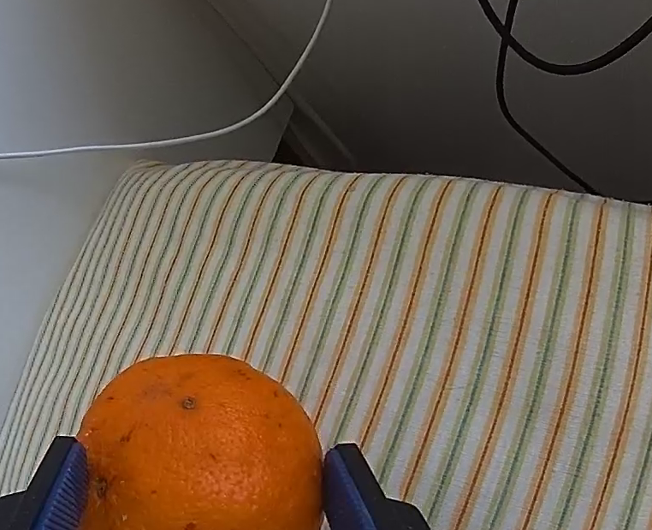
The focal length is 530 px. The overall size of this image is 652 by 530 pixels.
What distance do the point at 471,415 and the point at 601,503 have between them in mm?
47

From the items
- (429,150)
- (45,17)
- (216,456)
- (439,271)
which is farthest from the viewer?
(429,150)

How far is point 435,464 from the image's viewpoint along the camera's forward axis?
0.140 meters

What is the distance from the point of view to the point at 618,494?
0.376 ft

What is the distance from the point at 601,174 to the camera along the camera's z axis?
12.82 inches

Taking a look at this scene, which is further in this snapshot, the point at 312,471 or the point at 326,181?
the point at 326,181

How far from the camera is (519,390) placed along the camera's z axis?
5.49 inches

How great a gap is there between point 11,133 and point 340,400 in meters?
0.207

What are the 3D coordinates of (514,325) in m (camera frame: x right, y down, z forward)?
(0.057, 0.016, 0.148)

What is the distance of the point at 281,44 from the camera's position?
0.343 meters

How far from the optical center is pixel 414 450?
5.70 inches

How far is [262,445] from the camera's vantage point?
10.5 centimetres

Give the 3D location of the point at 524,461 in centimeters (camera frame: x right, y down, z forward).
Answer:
(5.7, 5.1, 13.0)

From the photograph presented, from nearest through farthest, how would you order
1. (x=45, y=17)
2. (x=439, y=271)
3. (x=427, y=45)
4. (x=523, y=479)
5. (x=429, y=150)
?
(x=523, y=479)
(x=439, y=271)
(x=45, y=17)
(x=427, y=45)
(x=429, y=150)

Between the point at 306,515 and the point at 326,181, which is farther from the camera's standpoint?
the point at 326,181

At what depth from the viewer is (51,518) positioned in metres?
0.076

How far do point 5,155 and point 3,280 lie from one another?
0.215 feet

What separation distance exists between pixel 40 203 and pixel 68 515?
20.7 centimetres

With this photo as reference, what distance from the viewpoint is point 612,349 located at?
0.132 m

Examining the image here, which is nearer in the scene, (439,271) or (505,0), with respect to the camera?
(439,271)

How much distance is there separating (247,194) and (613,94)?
219 millimetres

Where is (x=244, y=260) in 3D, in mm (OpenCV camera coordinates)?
(-32, -2, 206)

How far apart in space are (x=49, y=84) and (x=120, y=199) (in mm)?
76
